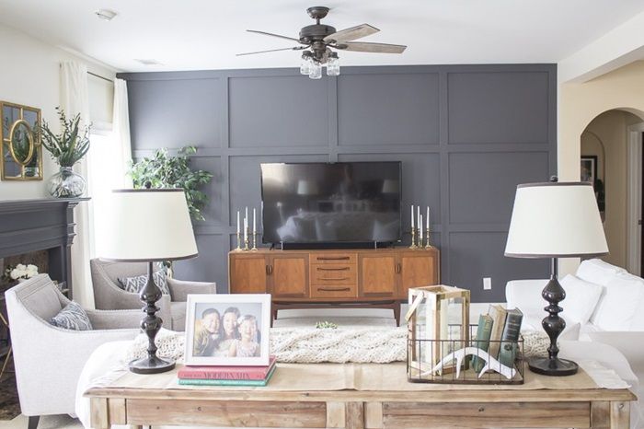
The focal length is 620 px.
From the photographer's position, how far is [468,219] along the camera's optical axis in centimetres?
669

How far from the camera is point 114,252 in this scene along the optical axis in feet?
7.10

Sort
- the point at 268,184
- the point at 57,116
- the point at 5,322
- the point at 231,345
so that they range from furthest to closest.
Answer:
the point at 268,184
the point at 57,116
the point at 5,322
the point at 231,345

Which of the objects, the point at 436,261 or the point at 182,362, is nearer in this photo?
the point at 182,362

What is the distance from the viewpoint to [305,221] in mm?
6391

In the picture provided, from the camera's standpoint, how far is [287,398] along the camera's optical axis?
1.89 metres

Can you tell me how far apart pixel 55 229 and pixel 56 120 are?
1063mm

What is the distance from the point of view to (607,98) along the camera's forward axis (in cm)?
651

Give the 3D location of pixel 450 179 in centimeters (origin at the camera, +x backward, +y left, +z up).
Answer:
(-667, -138, 37)

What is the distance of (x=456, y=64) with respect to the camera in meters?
6.59

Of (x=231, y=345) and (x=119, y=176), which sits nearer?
(x=231, y=345)

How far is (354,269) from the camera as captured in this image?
617 centimetres

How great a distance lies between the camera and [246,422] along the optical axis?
1934 millimetres

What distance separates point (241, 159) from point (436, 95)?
7.23ft

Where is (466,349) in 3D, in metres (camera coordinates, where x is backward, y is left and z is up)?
(-1.95, -0.46, -0.42)

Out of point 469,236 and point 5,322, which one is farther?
point 469,236

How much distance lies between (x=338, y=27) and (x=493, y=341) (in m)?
3.53

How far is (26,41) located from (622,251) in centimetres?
717

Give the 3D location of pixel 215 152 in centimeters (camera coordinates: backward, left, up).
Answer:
(-671, 115, 67)

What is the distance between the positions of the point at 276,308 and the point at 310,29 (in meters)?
2.95

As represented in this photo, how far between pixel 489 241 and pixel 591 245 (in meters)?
4.73

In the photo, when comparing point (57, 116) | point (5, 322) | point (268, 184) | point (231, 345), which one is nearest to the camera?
point (231, 345)

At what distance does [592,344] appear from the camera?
2.38 m
